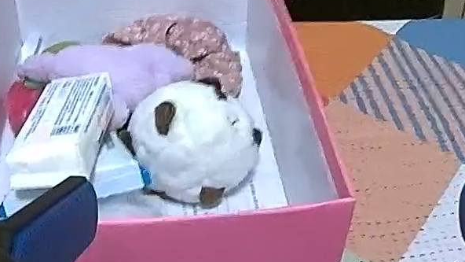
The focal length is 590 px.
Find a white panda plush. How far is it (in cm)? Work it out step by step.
Position in the image: (193, 137)
Edges: (151, 93), (232, 188)
Apparent size = √((232 − 151)² + (188 − 93)²) = 125 px
Real size ≈ 7.4 cm
Depth = focal length × real size ÷ apparent size = 590 × 7.4 ÷ 125 = 34.9 cm
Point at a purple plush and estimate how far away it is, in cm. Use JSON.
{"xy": [137, 69], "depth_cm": 37.8}
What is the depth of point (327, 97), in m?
0.47
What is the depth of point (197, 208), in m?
0.36
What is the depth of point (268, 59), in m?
0.41
